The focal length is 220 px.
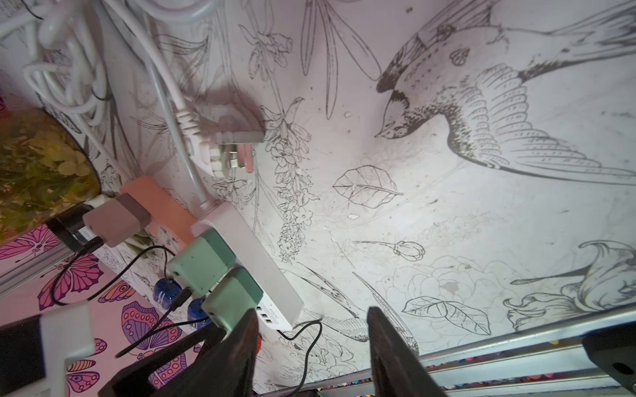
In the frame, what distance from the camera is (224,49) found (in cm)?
15.8

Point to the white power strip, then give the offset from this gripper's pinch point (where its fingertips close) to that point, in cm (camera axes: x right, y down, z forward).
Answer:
(261,261), offset (-5.7, 2.0, 15.7)

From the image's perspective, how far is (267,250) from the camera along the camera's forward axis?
0.258 metres

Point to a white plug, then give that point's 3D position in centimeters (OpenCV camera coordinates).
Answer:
(234, 144), at (-5.6, -3.4, 16.1)

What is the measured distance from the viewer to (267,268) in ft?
0.837

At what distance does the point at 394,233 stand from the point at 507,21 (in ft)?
0.413

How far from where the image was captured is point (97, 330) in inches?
25.29

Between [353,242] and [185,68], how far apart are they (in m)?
0.193

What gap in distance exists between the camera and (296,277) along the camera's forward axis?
0.259 meters

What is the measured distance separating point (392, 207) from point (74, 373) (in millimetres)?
899

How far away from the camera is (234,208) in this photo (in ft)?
0.804

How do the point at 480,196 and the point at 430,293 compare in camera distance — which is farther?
the point at 430,293

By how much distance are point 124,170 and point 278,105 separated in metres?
0.273

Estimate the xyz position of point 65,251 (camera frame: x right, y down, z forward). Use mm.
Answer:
(-773, 168, 697)

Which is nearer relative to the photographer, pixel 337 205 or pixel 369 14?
pixel 369 14

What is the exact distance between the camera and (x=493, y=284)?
15.9cm

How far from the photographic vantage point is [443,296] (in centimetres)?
18.4

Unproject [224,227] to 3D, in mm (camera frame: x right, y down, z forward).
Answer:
(-90, 31, 229)

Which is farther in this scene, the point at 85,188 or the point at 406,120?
the point at 85,188
